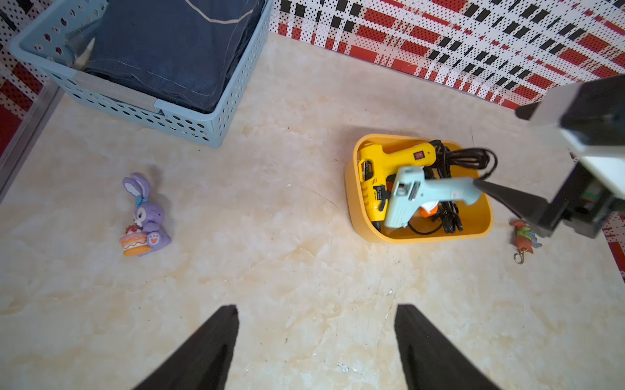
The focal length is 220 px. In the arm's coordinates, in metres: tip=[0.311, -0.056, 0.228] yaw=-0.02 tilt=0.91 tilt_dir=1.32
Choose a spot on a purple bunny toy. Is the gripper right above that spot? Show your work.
Purple bunny toy: pixel (148, 212)
Going straight down, the gripper lands at: (267, 300)
Error right in the picture ~ -0.146 m
Error up in the picture ~ 0.089 m
Picture right, in the arm's axes = (cos(yaw), sin(yaw)) = (cos(-0.02), sin(-0.02)) = (1.000, -0.020)
Picture up, in the arm's axes = (-sin(yaw), cos(yaw)) = (0.020, 1.000)
Move = error right * picture right + error up * picture up = -0.146 * (1.000, -0.020) + 0.089 * (0.020, 1.000) = (-0.144, 0.092) m
Target = tip + move = (0.311, -0.056) + (-0.144, 0.092) = (0.167, 0.036) m
Length of the move = sqrt((-0.144)**2 + 0.092**2) = 0.171 m
Lined up (within 0.02 m)? 0.171 >= 0.02, so no
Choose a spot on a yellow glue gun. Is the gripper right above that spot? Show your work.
Yellow glue gun: pixel (378, 164)
Going straight down, the gripper lands at: (267, 300)
Error right in the picture ~ 0.137 m
Error up in the picture ~ 0.169 m
Picture right, in the arm's axes = (cos(yaw), sin(yaw)) = (cos(-0.02), sin(-0.02)) = (1.000, -0.020)
Picture up, in the arm's axes = (-sin(yaw), cos(yaw)) = (0.020, 1.000)
Move = error right * picture right + error up * picture up = 0.137 * (1.000, -0.020) + 0.169 * (0.020, 1.000) = (0.140, 0.166) m
Target = tip + move = (0.311, -0.056) + (0.140, 0.166) = (0.451, 0.110) m
Length of the move = sqrt(0.140**2 + 0.166**2) = 0.217 m
Lined up (within 0.02 m)? 0.217 >= 0.02, so no
